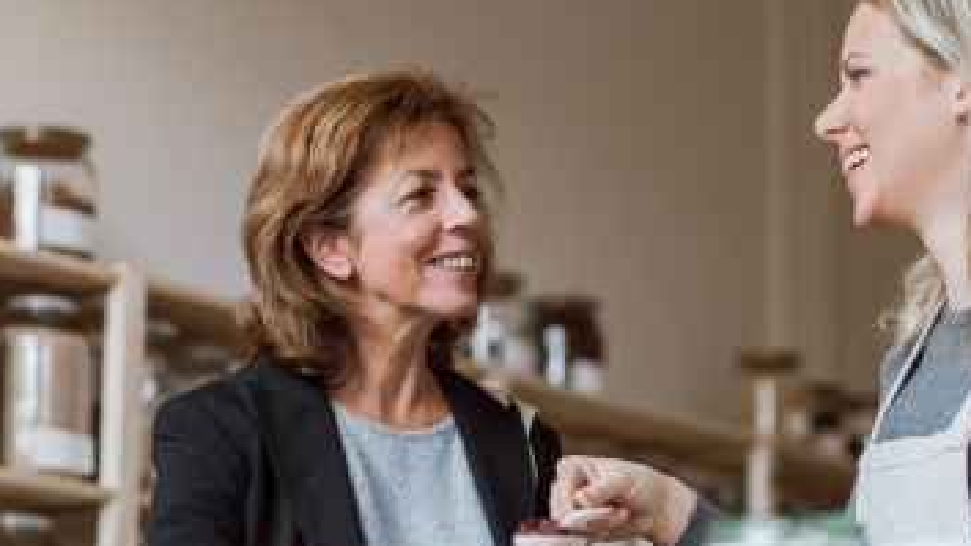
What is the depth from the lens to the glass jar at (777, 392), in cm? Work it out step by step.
Opposite edges: (771, 349), (771, 433)
True size across the view ≈ 21.4 cm
Apparent size = 433 - 349 = 84 px
Focal length ≈ 1670 px
Distance = focal length · true size / apparent size = 1670 · 21.4 / 84 = 425.5 cm
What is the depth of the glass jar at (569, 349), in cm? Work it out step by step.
Opposite edges: (564, 295), (581, 390)
True size across the view ≈ 21.1 cm
Apparent size = √((581 - 564)² + (390 - 295)²) = 97 px
Distance = focal length · true size / apparent size = 1670 · 21.1 / 97 = 363.3 cm
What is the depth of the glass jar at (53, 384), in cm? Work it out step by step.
Opposite edges: (47, 293), (47, 471)
True size across the view ≈ 27.3 cm
Apparent size = 471 - 293 = 178 px
Distance = focal length · true size / apparent size = 1670 · 27.3 / 178 = 256.1 cm
